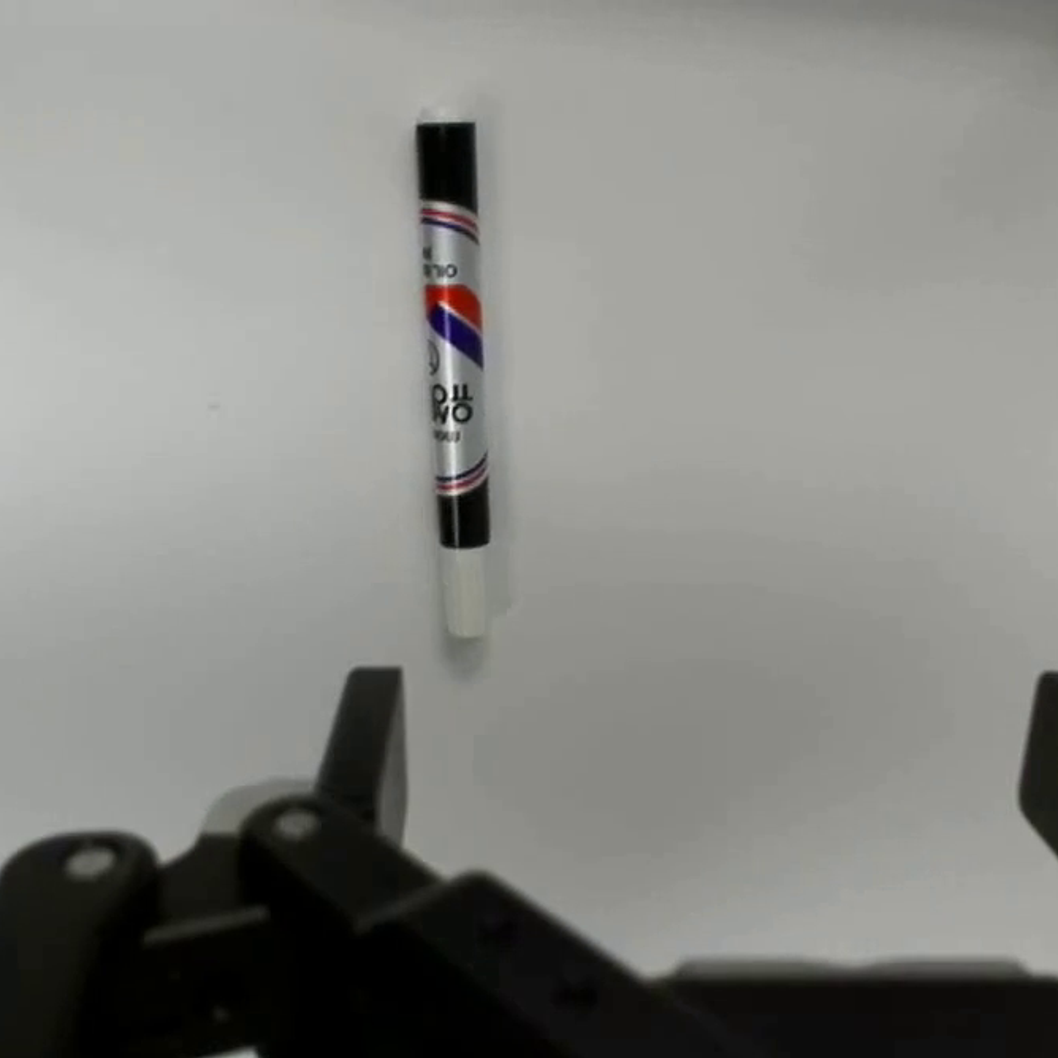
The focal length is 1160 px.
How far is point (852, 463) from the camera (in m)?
0.351
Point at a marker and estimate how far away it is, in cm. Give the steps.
Pixel: (445, 137)
Edges: (444, 115), (468, 637)
Apparent size = √((468 - 444)² + (637 - 115)²) = 523 px
Real size ≈ 14.6 cm
Distance from the camera = focal length · real size / apparent size = 1160 · 14.6 / 523 = 32.4 cm
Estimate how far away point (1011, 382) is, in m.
0.347
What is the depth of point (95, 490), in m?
0.336
